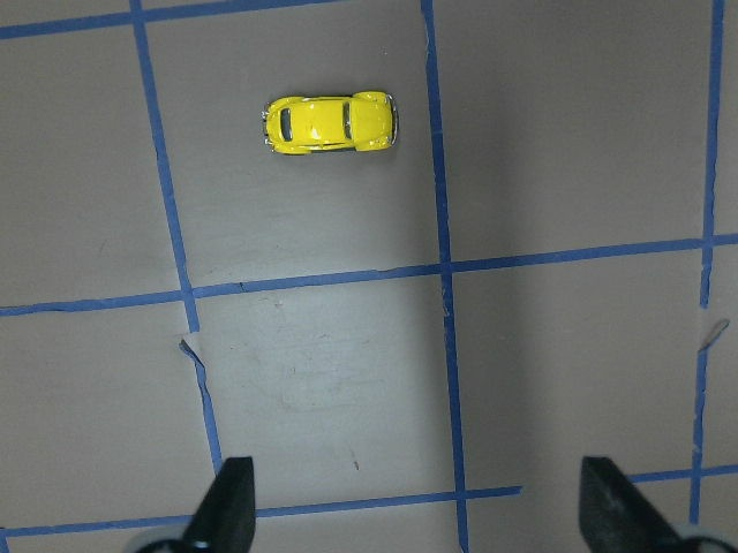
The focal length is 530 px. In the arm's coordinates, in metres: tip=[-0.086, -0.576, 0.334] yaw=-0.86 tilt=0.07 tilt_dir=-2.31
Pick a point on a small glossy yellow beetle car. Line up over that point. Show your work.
Small glossy yellow beetle car: at (360, 121)
Where the gripper would land: (384, 275)
Offset right in the image ≈ -0.018 m
Offset up in the image ≈ 0.136 m
Image right, in the arm's axes = (cos(yaw), sin(yaw)) = (cos(-0.86), sin(-0.86)) = (0.652, -0.758)
Image up, in the arm's axes = (-sin(yaw), cos(yaw)) = (0.758, 0.652)
Move = offset right · image right + offset up · image up = -0.018 · (0.652, -0.758) + 0.136 · (0.758, 0.652) = (0.091, 0.102) m
Target = tip + move = (-0.086, -0.576) + (0.091, 0.102) = (0.005, -0.474) m
Length of the move = √(0.091² + 0.102²) = 0.137 m
Lined up before the move (within 0.02 m)? 0.137 ≥ 0.02, so no
